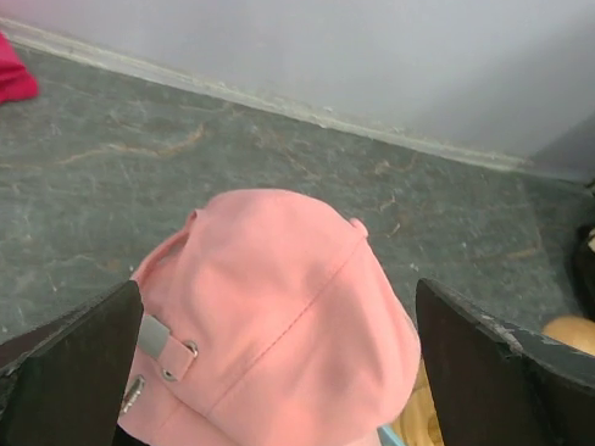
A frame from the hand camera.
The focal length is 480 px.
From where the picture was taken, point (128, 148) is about 54.3 centimetres away.
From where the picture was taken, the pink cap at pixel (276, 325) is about 25.5 centimetres away.
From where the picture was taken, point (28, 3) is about 53.4 centimetres away.
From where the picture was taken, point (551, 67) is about 64.5 centimetres away.
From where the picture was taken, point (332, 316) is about 24.9 centimetres away.
